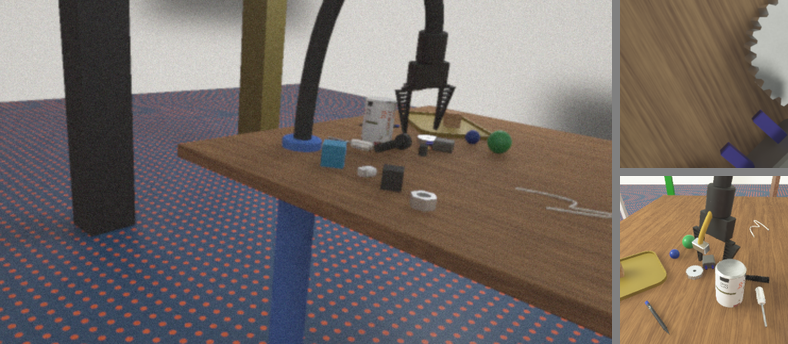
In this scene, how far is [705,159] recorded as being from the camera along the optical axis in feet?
0.460

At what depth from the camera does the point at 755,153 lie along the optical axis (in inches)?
5.28

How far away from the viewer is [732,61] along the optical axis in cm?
12.8

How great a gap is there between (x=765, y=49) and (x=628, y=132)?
0.078m

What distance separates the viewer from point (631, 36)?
0.402 ft

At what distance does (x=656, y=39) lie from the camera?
0.124 m

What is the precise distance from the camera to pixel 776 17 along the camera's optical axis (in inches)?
4.33

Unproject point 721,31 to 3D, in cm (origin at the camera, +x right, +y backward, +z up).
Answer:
(0.9, -12.4, 2.5)

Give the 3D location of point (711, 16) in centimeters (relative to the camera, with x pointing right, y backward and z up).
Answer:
(0.3, -12.2, 3.1)

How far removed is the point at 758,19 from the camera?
11.0cm

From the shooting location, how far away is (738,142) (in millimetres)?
139

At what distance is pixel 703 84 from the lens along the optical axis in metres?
0.130

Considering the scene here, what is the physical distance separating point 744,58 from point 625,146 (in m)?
0.075

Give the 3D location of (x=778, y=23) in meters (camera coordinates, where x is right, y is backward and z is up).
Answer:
(0.032, -0.111, 0.026)
